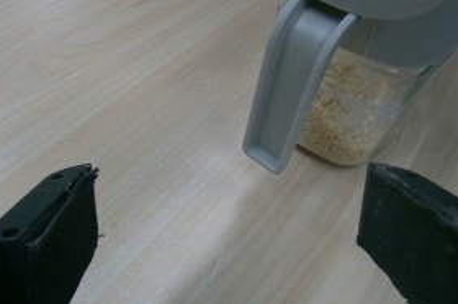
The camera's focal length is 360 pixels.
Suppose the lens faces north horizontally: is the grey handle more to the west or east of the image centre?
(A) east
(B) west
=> (A)
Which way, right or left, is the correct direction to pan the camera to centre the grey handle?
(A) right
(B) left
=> (A)
